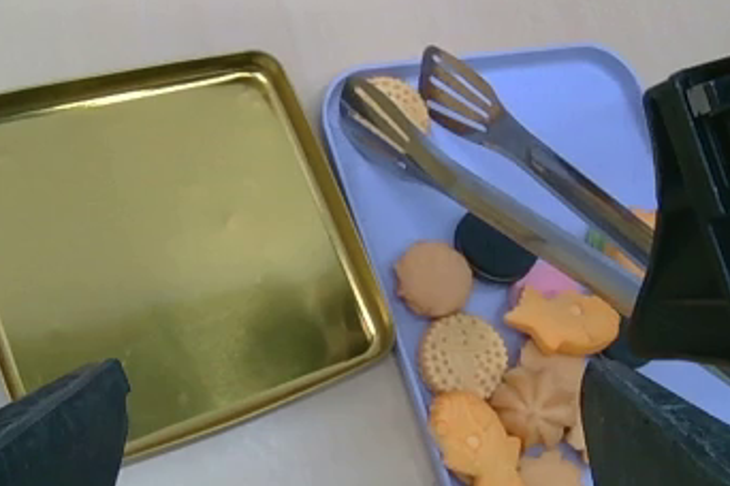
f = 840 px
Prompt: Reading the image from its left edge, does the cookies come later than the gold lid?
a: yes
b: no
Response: a

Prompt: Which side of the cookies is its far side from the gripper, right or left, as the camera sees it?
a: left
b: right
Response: b

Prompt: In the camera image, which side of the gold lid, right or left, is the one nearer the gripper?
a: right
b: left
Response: a

